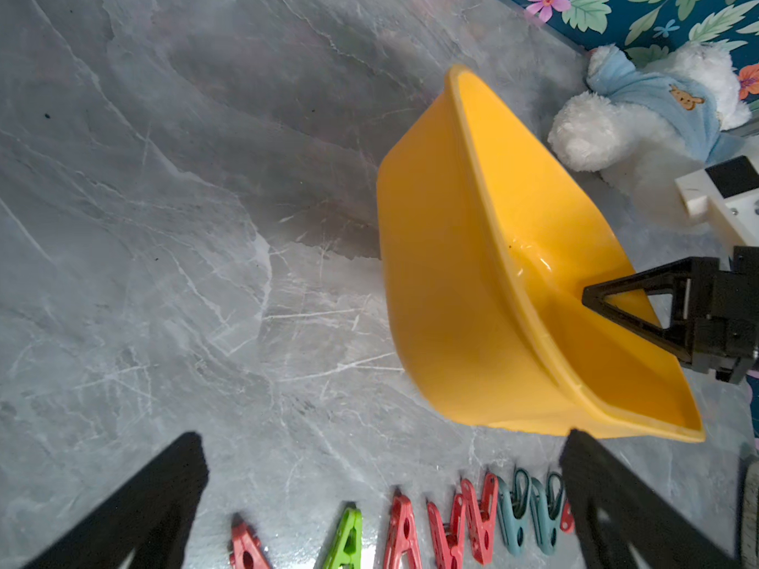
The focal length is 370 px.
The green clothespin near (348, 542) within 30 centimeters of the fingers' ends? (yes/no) yes
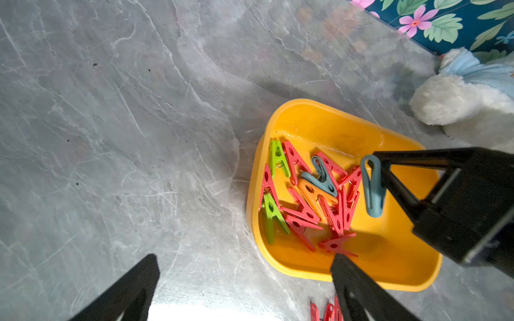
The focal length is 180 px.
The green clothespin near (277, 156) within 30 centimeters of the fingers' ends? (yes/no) yes
